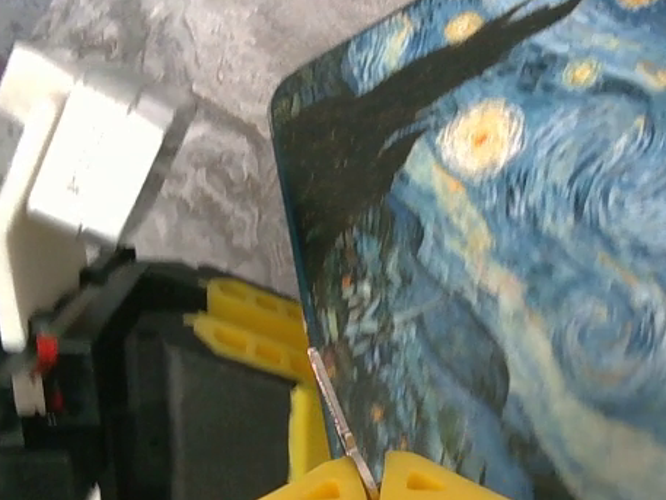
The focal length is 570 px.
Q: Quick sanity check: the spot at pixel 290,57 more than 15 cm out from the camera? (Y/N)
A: Y
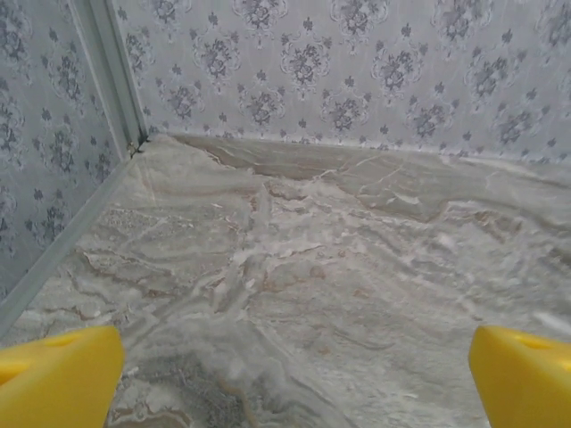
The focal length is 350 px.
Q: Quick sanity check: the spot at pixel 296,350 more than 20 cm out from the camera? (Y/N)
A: Y
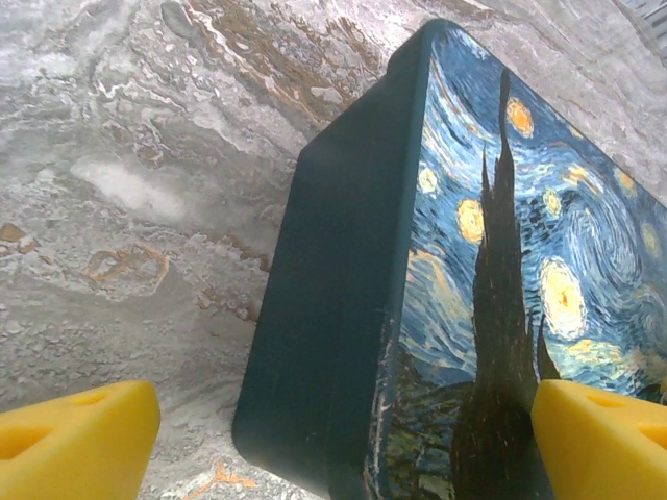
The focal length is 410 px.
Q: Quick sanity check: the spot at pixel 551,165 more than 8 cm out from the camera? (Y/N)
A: Y
